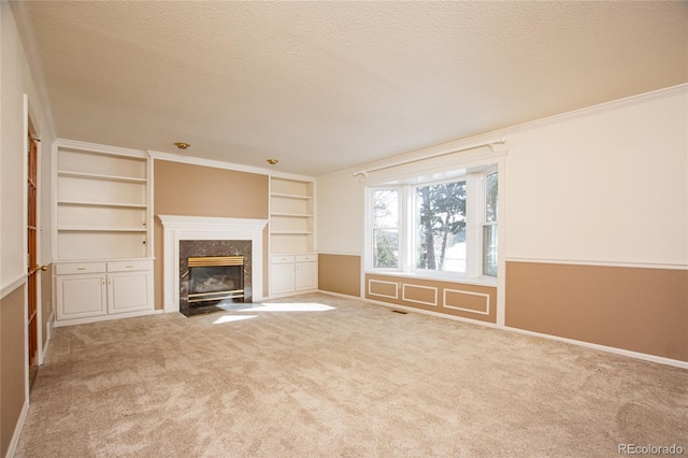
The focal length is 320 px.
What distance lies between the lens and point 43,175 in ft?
11.2

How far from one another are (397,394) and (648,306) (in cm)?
253

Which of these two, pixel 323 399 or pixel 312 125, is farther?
pixel 312 125

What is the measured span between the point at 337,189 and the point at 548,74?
4194 mm

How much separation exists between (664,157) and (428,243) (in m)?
3.04

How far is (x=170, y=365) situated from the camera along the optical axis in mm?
2883

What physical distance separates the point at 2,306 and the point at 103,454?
3.02ft

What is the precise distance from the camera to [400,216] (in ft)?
18.6

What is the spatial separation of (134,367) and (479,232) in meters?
4.39

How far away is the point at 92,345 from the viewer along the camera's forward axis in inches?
134

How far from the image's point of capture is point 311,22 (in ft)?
6.40

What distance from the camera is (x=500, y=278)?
3.96 metres

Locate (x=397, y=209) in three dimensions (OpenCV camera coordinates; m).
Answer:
(0.95, -0.35, 5.71)

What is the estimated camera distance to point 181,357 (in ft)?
10.0

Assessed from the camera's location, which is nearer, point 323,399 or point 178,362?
point 323,399

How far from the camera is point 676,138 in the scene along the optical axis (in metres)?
2.83

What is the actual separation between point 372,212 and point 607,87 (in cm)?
371

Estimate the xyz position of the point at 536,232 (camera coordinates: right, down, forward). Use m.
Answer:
(2.21, 0.04, 3.68)

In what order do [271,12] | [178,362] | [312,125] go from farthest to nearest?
[312,125]
[178,362]
[271,12]

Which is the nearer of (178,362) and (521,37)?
(521,37)

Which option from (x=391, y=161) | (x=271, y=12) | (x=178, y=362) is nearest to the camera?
(x=271, y=12)

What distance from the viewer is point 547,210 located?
3594 millimetres

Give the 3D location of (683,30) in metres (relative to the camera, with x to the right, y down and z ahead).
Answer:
(2.17, -1.27, 2.05)
